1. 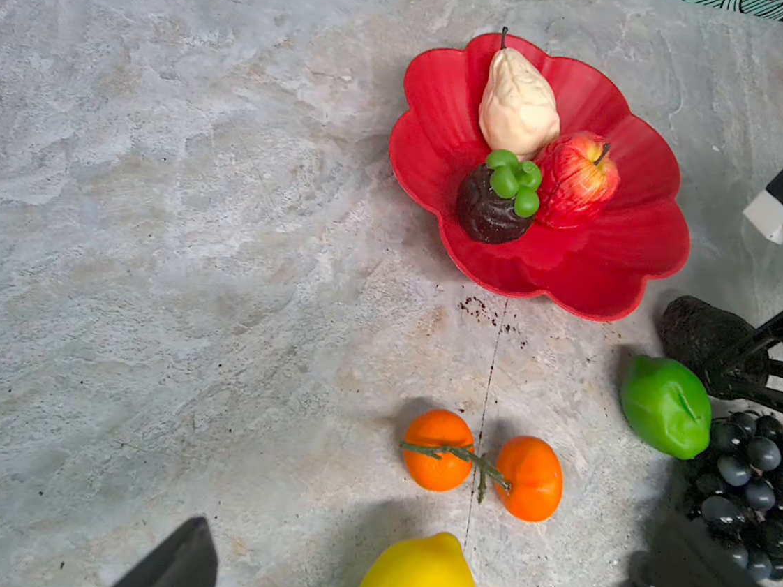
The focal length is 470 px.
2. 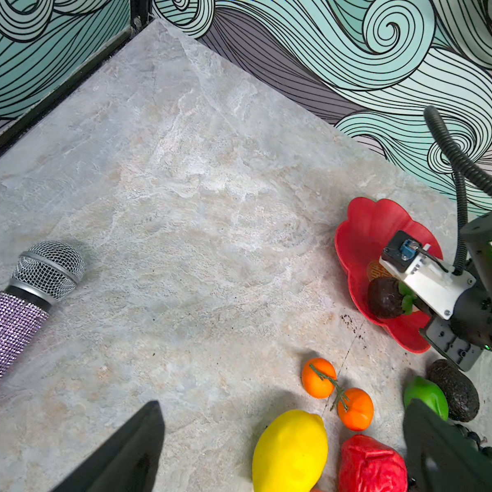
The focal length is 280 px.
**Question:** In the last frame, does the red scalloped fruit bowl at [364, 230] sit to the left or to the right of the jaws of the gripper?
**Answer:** Right

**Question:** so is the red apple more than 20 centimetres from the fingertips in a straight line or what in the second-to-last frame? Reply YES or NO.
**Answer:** YES

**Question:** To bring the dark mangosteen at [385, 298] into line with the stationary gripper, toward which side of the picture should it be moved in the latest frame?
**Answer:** Left

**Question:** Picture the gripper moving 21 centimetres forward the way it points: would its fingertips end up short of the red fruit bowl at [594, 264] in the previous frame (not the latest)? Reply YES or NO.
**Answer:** YES

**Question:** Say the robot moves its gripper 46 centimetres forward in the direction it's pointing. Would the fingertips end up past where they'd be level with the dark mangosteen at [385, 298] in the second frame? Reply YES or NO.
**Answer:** YES

